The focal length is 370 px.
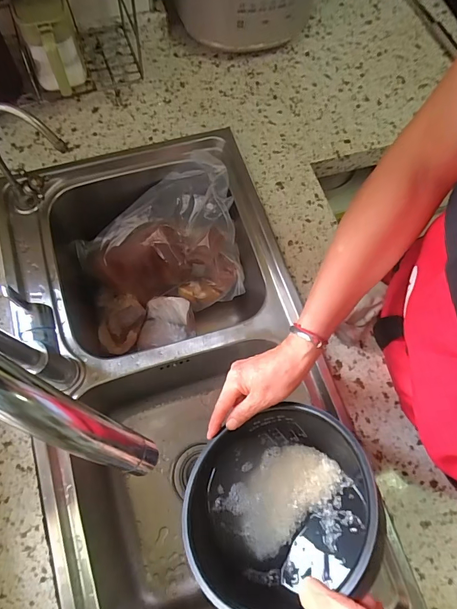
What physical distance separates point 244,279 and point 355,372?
247 millimetres

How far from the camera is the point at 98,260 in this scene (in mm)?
661

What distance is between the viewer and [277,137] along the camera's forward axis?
2.165ft

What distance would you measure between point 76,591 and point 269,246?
0.52 meters

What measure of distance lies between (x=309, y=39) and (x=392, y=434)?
72.7 cm

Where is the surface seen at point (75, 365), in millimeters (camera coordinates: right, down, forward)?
(-210, 85, 488)

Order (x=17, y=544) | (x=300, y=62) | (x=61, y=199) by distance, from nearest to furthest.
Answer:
(x=17, y=544) → (x=61, y=199) → (x=300, y=62)

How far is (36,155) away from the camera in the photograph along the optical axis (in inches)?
23.27

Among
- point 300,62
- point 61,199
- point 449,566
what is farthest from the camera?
point 300,62

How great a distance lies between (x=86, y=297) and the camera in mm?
694

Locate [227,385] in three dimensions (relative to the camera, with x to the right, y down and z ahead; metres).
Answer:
(-0.002, 0.094, 0.421)

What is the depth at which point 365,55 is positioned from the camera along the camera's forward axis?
75.5cm

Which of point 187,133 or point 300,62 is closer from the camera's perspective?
point 187,133

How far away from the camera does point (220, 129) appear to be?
0.65 metres

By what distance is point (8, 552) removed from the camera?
400 millimetres

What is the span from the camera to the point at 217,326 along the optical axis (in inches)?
29.95

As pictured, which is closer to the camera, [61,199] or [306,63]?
[61,199]

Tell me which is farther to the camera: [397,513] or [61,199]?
[61,199]

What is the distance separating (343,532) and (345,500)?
0.03m

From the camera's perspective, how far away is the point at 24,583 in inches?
15.44

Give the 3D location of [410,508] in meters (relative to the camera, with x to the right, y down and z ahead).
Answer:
(0.227, 0.259, 0.468)

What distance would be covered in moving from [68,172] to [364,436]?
589 millimetres

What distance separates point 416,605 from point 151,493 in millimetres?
402
